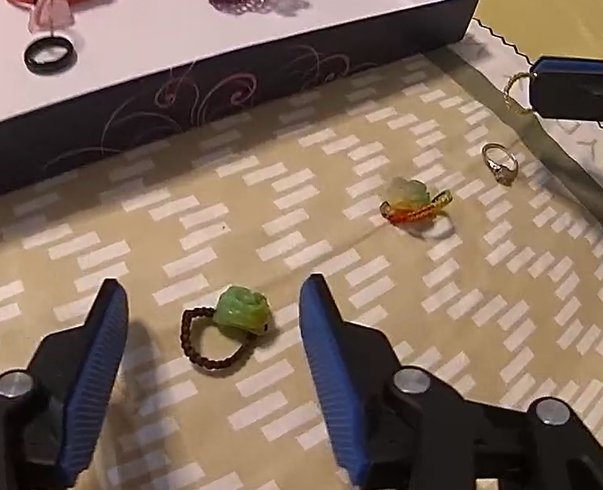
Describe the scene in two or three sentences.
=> Several rings lie on a tan patterned cloth, including two with braided bands and carved-looking green tops. A box with a white top and a dark side decorated with swirls stands behind them, with a dark ring on top. Black gripper jaws with blue pads reach in from the bottom edge.
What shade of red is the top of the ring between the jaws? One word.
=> Green
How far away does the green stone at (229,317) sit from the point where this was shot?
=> Around 13.1 cm.
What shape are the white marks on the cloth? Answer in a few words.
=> Small slanted rectangles
